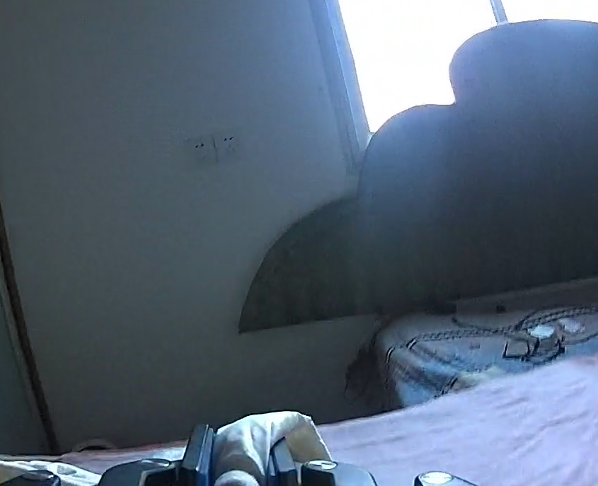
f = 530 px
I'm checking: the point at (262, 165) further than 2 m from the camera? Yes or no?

No

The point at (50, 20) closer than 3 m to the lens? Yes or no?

Yes

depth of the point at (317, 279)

1.47 m

